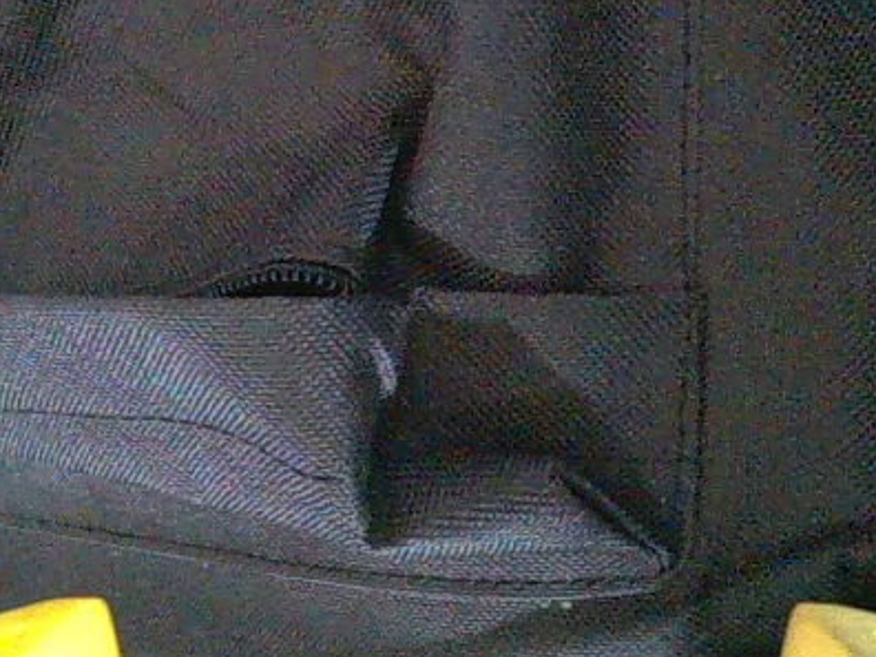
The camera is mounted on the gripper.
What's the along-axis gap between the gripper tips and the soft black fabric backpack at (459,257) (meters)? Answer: 0.048 m
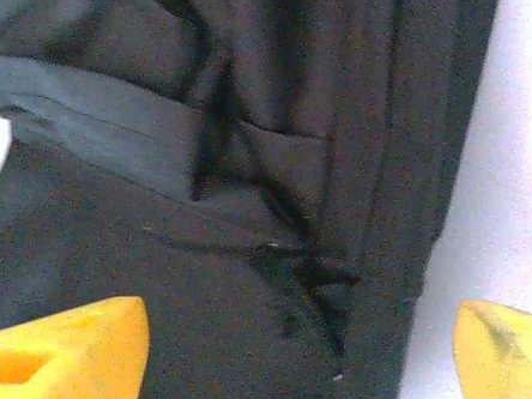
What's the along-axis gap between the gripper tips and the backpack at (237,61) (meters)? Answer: 0.100 m
